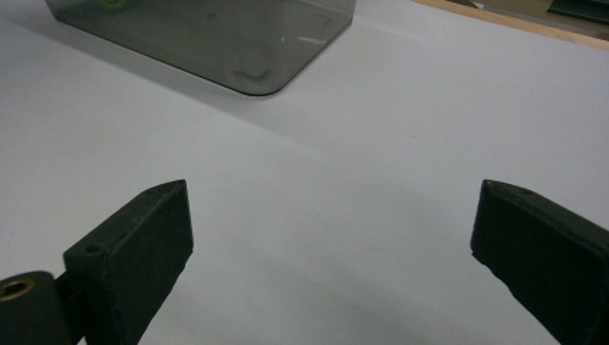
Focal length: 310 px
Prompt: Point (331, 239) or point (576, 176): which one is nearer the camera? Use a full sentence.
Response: Looking at point (331, 239) and point (576, 176), what sits nearer the lens is point (331, 239).

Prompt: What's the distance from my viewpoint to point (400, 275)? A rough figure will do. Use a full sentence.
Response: The estimated depth of point (400, 275) from the camera is 5 inches.

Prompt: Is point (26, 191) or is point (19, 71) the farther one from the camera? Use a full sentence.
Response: When point (26, 191) and point (19, 71) are compared by camera distance, the farther is point (19, 71).

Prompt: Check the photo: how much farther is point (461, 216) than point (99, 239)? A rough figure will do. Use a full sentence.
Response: Point (461, 216) is farther from the camera than point (99, 239) by 4 inches.

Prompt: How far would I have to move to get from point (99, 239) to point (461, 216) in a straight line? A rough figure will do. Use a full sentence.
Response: The vector from point (99, 239) to point (461, 216) has a length of 6 inches.

